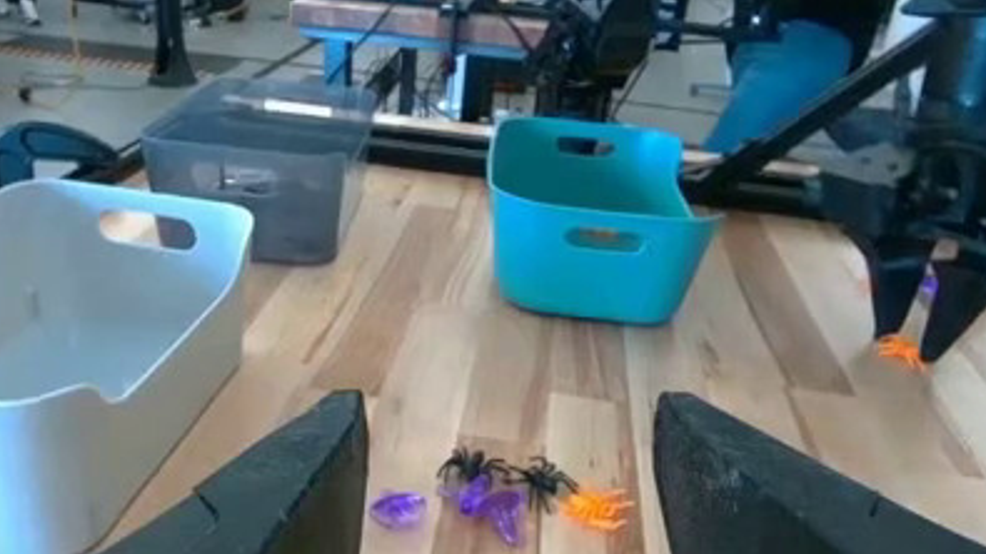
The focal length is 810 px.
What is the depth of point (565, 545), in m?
0.34
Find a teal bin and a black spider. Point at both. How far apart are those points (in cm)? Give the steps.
Teal bin: at (602, 238), depth ≈ 51.5 cm
Black spider: at (542, 475), depth ≈ 37.4 cm
Gap across the image ≈ 13.1 cm
Depth gap = 51.5 - 37.4 = 14.1 cm
Total distance = √(gap across the image² + depth gap²) = √(13.1² + 14.1²) = 19.2 cm
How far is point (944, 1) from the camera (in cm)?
44.9
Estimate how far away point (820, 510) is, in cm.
7.2
